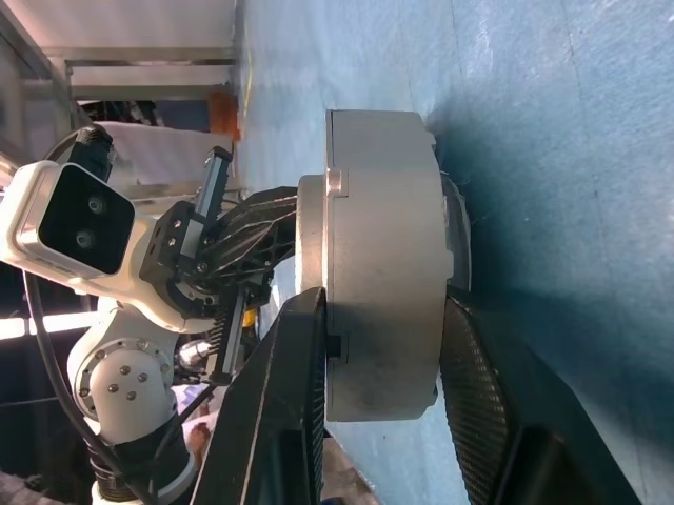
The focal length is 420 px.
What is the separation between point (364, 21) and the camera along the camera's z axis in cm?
18.9

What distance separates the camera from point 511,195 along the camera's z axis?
0.102 m

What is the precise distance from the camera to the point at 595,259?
8.1cm

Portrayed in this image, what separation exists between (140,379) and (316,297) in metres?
0.209

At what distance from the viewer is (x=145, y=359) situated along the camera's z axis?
0.249 metres

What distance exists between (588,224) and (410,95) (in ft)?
0.296

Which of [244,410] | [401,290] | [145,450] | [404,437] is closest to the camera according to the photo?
[244,410]

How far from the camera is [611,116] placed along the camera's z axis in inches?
2.94

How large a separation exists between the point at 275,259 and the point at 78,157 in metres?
0.105

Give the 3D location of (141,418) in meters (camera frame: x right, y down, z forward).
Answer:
(-0.116, 0.100, 0.250)

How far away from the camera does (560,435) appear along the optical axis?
0.190ft

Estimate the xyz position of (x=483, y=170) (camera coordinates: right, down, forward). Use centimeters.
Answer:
(4.1, -2.2, 11.3)

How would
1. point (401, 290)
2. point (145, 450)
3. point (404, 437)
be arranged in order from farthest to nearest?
point (145, 450) > point (404, 437) > point (401, 290)

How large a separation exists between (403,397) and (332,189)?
0.050 m

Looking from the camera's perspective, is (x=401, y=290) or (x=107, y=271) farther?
(x=107, y=271)

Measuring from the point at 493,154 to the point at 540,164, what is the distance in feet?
0.058

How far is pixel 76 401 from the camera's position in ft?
0.798

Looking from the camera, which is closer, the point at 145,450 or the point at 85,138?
the point at 85,138

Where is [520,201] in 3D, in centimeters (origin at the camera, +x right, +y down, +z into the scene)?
(4.5, -1.2, 9.9)

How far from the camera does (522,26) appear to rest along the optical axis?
93mm

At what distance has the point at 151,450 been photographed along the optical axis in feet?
0.836

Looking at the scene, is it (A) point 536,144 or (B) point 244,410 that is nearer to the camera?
(B) point 244,410

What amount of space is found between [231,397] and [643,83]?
86mm
